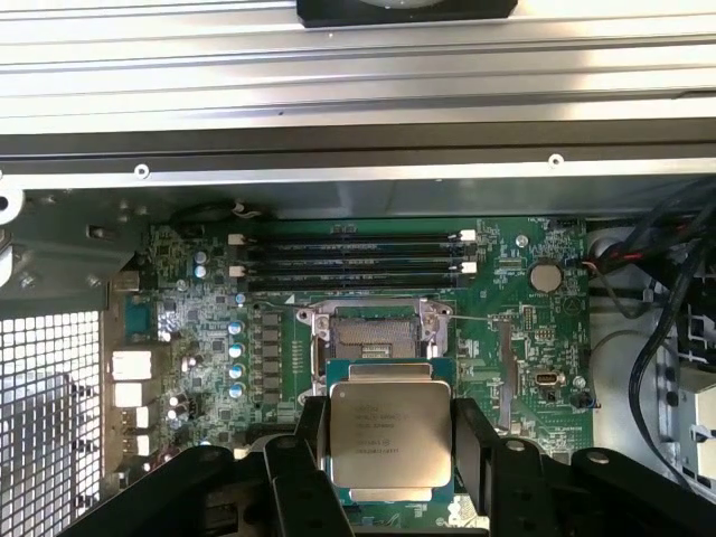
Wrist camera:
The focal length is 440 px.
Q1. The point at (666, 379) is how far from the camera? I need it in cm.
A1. Around 30.8 cm.

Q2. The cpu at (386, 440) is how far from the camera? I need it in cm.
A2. Around 13.9 cm.

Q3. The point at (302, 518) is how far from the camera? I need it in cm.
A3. Around 7.6 cm.

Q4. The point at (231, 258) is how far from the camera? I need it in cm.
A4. Around 29.6 cm.

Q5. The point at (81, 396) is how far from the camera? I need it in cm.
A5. Around 27.7 cm.

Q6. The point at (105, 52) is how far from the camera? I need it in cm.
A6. Around 33.1 cm.

